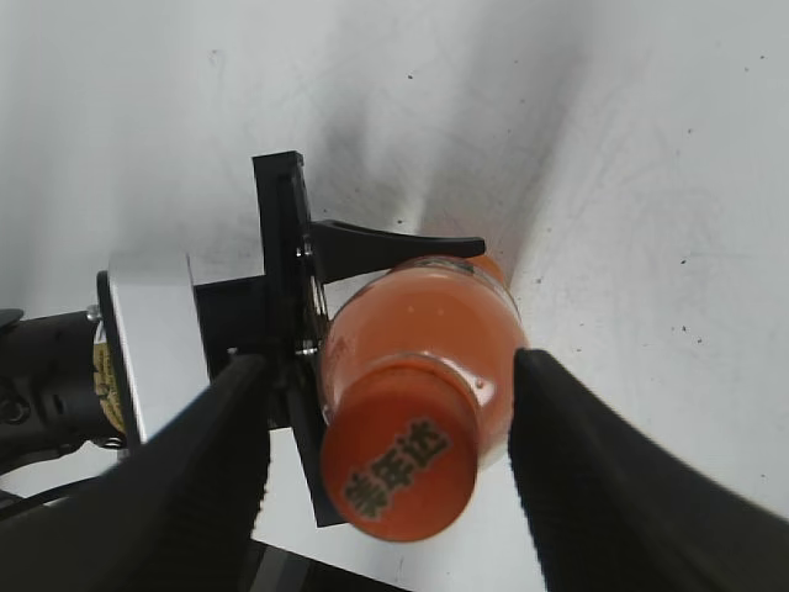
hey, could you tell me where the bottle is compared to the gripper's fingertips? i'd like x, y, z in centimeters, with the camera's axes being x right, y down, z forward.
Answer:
(0.7, -0.8, 2.1)
